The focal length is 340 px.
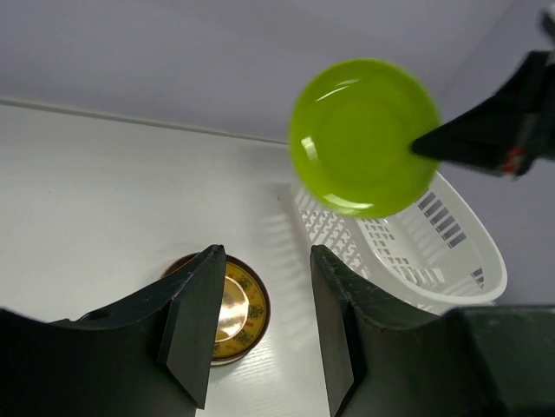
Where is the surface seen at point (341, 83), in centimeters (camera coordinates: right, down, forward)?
(5.9, -12.5, 32.6)

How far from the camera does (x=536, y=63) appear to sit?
0.860ft

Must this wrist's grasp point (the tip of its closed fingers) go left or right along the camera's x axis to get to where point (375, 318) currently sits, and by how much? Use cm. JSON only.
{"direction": "right", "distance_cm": 2.5}

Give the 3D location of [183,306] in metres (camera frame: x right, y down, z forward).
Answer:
(-0.025, 0.024, 0.087)

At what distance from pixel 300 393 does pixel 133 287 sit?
0.825 feet

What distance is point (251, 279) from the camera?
47.7 cm

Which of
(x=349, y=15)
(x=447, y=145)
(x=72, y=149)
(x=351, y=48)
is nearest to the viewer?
(x=447, y=145)

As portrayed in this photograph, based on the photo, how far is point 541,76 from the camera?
25.9 centimetres

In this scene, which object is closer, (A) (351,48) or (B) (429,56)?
(A) (351,48)

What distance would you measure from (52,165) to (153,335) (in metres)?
0.556

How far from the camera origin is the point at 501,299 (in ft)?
2.582

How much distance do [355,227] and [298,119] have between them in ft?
0.681

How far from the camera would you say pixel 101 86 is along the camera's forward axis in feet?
2.029

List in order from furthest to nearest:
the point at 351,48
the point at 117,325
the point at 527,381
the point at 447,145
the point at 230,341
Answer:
the point at 351,48 → the point at 230,341 → the point at 447,145 → the point at 117,325 → the point at 527,381

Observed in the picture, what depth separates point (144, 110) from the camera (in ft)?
2.230

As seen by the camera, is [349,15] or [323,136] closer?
[323,136]

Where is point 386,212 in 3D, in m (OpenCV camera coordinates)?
(0.101, -0.001, 0.321)

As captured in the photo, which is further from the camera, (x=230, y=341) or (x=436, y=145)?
(x=230, y=341)

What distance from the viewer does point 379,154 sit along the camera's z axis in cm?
33.5

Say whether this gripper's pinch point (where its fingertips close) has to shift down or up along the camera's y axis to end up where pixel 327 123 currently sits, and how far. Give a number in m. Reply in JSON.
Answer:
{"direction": "up", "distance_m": 0.103}

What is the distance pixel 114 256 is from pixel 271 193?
330mm

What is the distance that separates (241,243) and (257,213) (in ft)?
0.289

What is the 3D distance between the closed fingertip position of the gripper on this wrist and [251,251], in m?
0.414

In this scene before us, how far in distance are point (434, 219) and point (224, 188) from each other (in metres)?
0.448

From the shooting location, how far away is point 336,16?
0.672 meters

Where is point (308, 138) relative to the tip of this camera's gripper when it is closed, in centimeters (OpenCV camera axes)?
(3.3, -8.8, 17.5)

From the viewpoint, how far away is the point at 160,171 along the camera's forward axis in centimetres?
60.0
